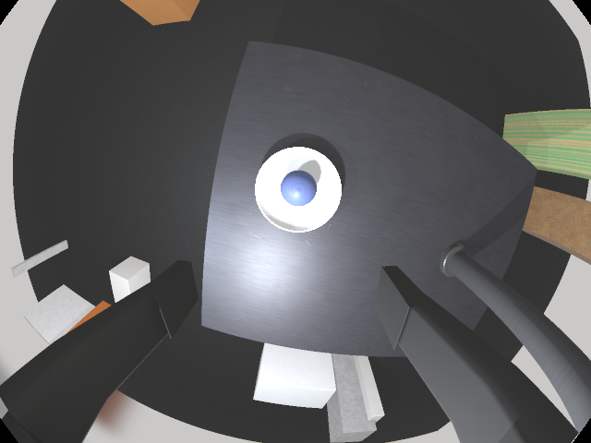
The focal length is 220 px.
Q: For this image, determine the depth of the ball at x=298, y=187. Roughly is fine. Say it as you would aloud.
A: Three hundred sixty-eight millimetres.
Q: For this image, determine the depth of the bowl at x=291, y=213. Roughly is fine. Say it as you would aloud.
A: Four hundred forty-six millimetres.
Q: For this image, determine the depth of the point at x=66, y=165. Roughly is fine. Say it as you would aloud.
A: One thousand two hundred eighty-five millimetres.
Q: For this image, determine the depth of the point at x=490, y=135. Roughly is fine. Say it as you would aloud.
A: Three hundred eighty-five millimetres.
